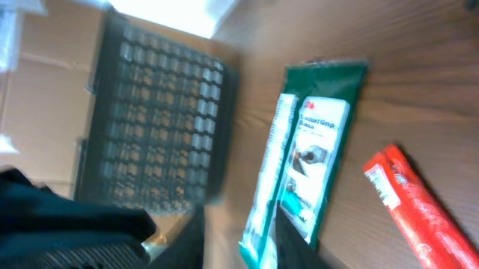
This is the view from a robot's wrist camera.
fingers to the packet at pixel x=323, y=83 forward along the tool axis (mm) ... 200
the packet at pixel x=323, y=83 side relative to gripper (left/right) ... right
